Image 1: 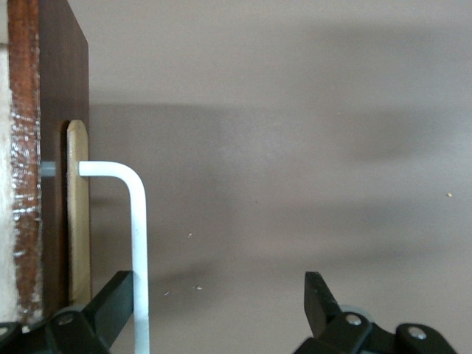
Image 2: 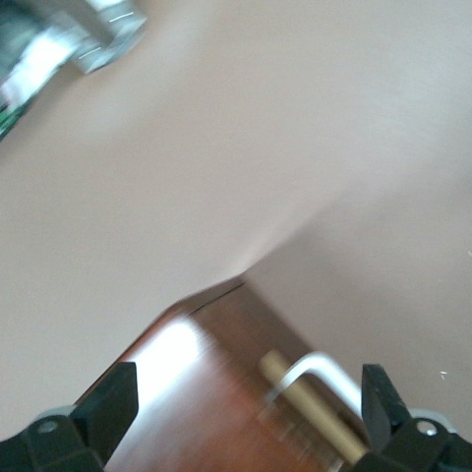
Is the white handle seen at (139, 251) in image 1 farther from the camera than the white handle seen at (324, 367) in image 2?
no

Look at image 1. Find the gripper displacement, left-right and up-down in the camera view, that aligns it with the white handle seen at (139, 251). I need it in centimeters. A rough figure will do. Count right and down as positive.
[-4, -3]

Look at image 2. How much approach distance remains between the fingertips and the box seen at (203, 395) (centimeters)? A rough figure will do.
7

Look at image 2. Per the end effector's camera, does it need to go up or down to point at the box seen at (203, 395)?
down

